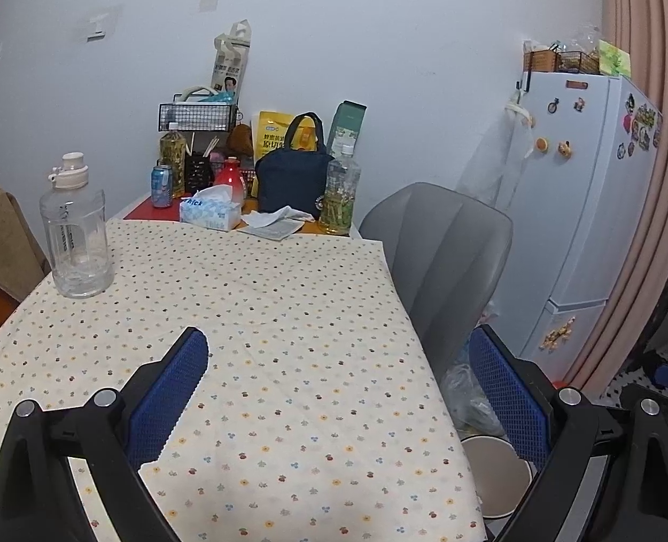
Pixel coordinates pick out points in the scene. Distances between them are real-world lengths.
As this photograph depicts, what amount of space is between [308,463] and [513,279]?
1.236 meters

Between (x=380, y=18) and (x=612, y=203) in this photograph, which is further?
(x=380, y=18)

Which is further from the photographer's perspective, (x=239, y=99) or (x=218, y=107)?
(x=239, y=99)

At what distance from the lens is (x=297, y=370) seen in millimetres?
421

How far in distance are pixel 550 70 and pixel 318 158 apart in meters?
1.037

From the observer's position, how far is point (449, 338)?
77.8 cm

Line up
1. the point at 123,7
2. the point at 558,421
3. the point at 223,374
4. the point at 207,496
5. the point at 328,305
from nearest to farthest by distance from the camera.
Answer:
the point at 558,421, the point at 207,496, the point at 223,374, the point at 328,305, the point at 123,7

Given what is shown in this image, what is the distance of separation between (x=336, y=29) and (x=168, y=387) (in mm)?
1257

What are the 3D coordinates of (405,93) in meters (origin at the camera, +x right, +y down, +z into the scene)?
(0.278, -0.676, 1.105)

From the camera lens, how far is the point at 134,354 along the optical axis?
37.4cm

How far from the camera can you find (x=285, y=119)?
0.944 m

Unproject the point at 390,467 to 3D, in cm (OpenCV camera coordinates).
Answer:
(6.0, 21.5, 30.7)

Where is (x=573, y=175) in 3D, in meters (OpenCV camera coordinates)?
(0.852, -0.315, 0.904)

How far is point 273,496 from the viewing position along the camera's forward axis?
25.8cm

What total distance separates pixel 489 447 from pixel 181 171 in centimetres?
118.6

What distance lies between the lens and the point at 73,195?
373 millimetres

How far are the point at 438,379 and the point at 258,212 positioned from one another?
676 mm

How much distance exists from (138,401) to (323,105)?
120.4 cm

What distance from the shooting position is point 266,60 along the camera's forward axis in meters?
0.980

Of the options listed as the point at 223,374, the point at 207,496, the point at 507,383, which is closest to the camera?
the point at 507,383

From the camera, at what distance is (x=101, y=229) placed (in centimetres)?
44.1

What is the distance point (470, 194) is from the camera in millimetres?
1314

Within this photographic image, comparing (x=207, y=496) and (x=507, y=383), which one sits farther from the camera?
(x=207, y=496)
